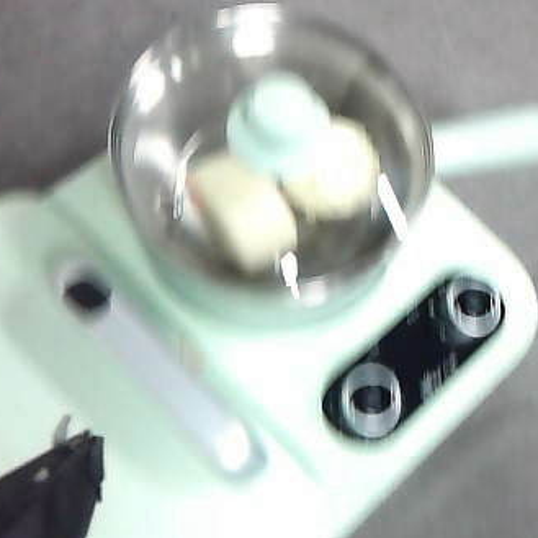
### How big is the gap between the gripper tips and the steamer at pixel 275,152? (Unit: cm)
23.2cm from the fingertips.

